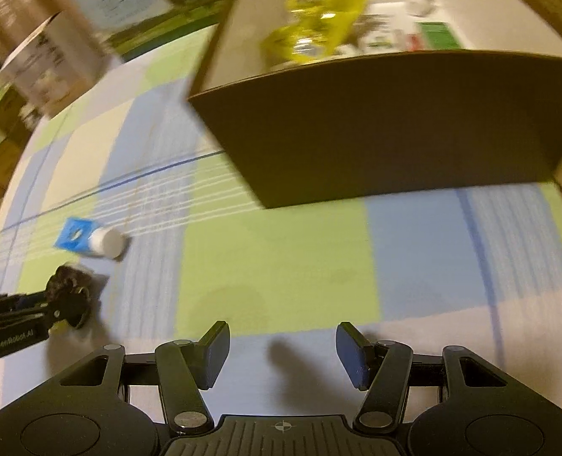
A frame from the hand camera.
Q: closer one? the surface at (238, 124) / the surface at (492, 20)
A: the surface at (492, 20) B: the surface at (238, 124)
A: B
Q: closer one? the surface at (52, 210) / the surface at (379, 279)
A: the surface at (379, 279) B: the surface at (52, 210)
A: A
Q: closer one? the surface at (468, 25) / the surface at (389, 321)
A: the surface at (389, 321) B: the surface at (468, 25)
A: A
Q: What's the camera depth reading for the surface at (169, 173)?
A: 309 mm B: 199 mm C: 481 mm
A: A
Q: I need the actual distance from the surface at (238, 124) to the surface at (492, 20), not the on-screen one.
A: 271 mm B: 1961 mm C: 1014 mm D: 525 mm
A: A
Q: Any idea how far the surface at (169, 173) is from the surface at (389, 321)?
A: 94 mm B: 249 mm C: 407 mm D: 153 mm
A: B
